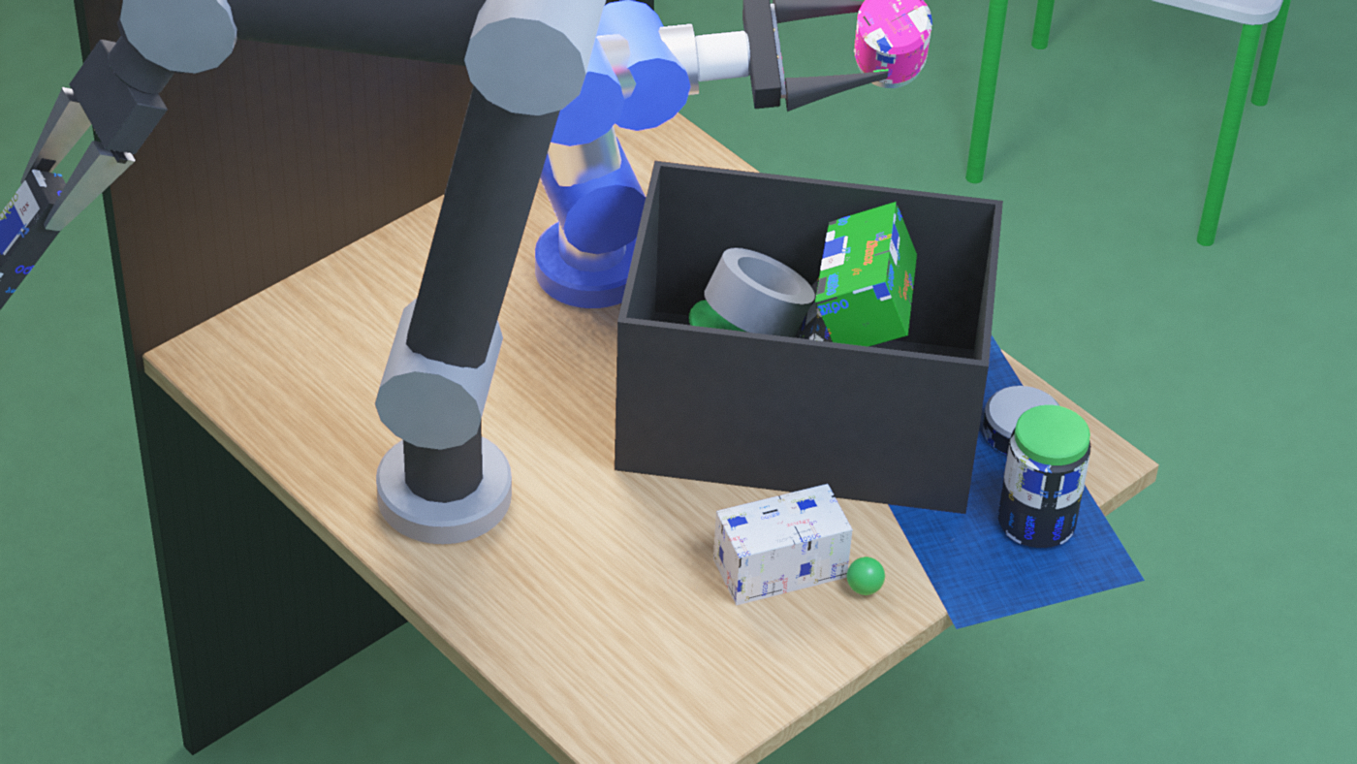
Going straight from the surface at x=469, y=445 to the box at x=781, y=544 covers 1.1 feet.
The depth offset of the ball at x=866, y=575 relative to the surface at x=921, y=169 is -5.3 feet.
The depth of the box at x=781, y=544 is 9.3 feet.
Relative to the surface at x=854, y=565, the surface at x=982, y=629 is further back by 3.0 feet.
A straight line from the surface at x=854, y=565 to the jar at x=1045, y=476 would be 0.7 feet long.
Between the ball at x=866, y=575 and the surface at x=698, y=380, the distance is 0.9 feet.
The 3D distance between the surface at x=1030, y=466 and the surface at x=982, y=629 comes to 3.2 feet.
